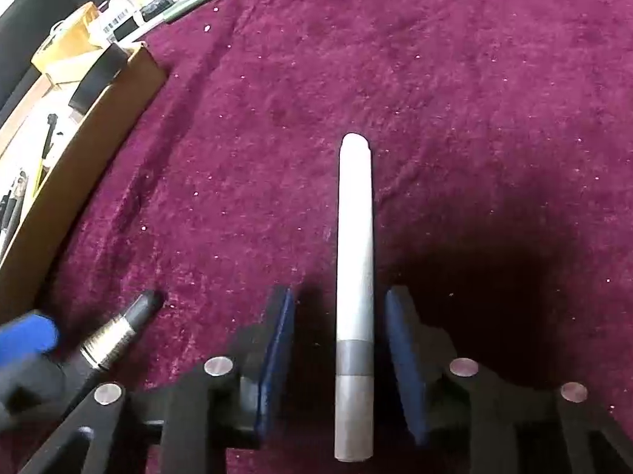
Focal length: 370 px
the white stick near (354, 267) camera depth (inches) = 5
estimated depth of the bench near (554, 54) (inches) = 7
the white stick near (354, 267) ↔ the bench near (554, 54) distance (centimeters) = 16
